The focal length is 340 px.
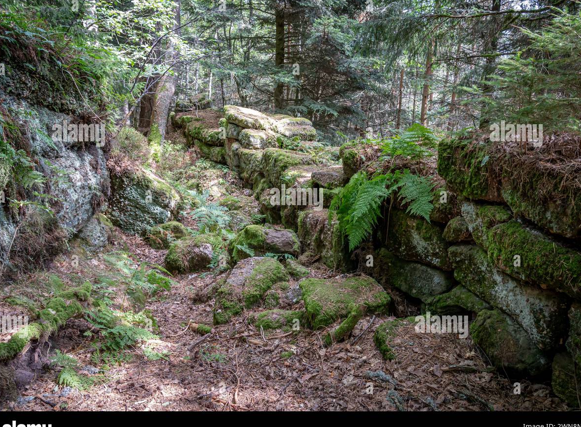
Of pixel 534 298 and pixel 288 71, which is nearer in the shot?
pixel 534 298

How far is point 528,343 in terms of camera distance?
293 centimetres

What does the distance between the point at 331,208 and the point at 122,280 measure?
3.55 m

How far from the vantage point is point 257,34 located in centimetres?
1692

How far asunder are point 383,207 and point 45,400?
13.9 ft

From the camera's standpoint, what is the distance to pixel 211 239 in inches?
282

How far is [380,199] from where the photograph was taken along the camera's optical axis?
4464 millimetres

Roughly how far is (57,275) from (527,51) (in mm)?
8650

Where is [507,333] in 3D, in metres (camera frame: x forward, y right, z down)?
(3.06, 1.97, 1.09)

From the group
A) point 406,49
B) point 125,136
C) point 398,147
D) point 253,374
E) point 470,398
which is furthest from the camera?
point 125,136

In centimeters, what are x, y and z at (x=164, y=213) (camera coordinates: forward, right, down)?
(821, -299, 1)

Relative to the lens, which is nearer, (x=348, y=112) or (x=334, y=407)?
(x=334, y=407)

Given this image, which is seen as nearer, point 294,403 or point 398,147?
point 294,403

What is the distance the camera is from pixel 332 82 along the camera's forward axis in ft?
46.7

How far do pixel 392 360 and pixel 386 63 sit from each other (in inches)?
284

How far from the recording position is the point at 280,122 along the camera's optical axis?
11430 millimetres

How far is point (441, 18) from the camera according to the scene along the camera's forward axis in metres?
7.02

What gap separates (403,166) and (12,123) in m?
5.28

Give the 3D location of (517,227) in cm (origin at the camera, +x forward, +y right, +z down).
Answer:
(304, 204, 13)

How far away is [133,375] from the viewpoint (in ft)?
11.9

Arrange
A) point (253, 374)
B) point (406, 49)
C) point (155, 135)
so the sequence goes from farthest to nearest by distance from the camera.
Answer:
1. point (155, 135)
2. point (406, 49)
3. point (253, 374)

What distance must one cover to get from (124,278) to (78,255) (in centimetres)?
96

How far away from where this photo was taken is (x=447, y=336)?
3591 mm
